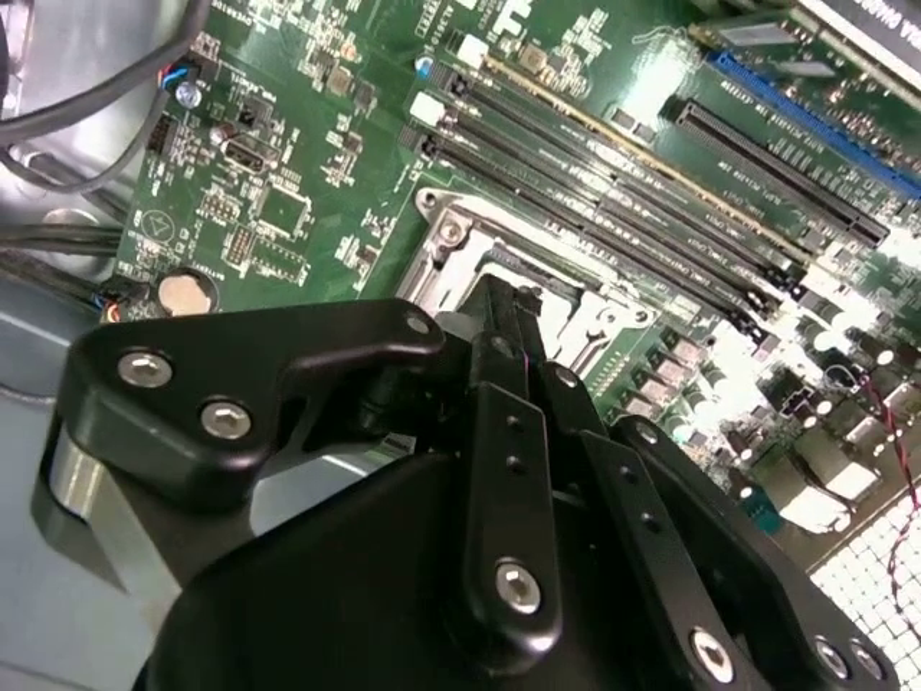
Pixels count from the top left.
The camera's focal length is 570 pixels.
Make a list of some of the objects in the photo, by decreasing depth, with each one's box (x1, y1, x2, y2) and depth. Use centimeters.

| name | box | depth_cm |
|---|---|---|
| black cable | [0, 249, 98, 310] | 23.7 |
| black cable | [0, 239, 118, 258] | 22.5 |
| black cable | [0, 223, 121, 243] | 22.1 |
| black cable | [27, 153, 128, 226] | 21.8 |
| green expansion card | [117, 0, 921, 469] | 20.9 |
| thin red wire | [862, 377, 921, 642] | 20.6 |
| black cable | [0, 91, 171, 194] | 18.8 |
| black cable | [0, 0, 210, 147] | 14.6 |

